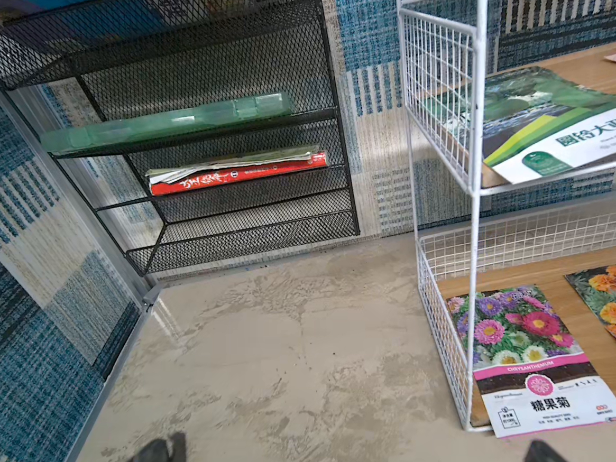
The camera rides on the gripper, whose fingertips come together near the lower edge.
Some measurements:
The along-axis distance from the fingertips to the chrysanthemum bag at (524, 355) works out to 9 in.
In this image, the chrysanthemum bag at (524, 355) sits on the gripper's right.
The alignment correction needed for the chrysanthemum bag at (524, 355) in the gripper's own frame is 7 in right and 7 in down.
